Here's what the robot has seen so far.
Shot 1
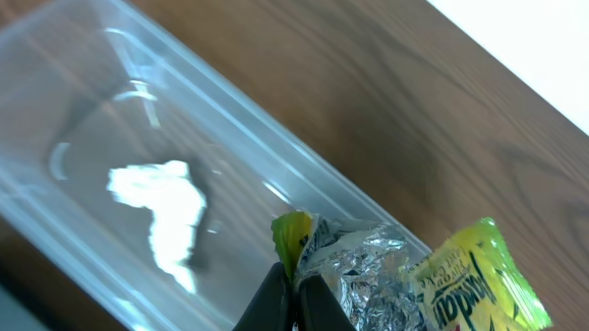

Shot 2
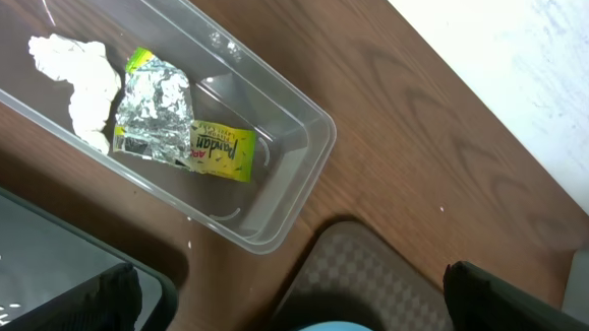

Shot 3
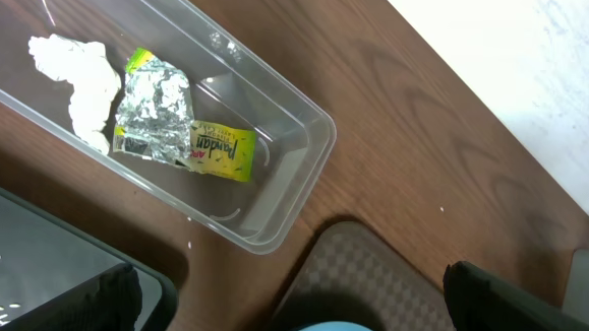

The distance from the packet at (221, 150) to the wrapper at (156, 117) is 6.8cm.
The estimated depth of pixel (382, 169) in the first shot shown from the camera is 31.9cm.
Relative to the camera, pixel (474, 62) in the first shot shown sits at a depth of 38.0cm.
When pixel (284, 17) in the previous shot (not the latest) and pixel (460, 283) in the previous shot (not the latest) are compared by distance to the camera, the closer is pixel (460, 283) in the previous shot (not the latest).
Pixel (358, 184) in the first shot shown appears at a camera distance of 31.1cm.
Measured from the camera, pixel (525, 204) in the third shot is 55.2cm away.
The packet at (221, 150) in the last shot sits 33.0cm from the camera.
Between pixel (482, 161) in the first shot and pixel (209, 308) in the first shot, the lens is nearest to pixel (209, 308) in the first shot.
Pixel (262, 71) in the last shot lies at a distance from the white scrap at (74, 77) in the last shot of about 15.8cm.
